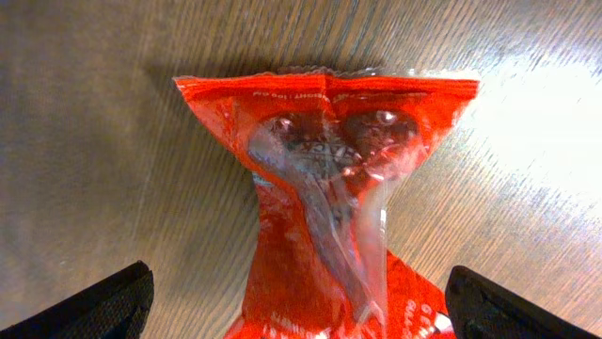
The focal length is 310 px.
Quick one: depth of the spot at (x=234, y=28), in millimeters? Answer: 136 millimeters or so.
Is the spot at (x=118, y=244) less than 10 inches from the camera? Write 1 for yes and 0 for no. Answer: 1
